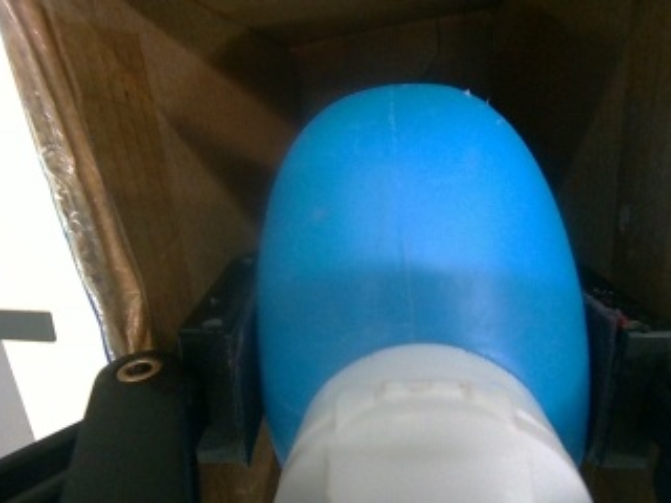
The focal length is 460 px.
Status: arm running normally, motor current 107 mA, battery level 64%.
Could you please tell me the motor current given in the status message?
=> The motor current is 107 mA.
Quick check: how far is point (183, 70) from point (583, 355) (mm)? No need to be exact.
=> Around 103mm.
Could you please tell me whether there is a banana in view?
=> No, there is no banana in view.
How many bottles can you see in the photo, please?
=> Just one bottle.
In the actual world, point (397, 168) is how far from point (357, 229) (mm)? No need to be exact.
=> Around 12mm.
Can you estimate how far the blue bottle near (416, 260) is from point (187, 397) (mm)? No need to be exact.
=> Around 38mm.
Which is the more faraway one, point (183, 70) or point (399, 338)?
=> Point (183, 70).
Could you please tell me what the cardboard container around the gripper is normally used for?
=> It is normally used for storing or shipping items.
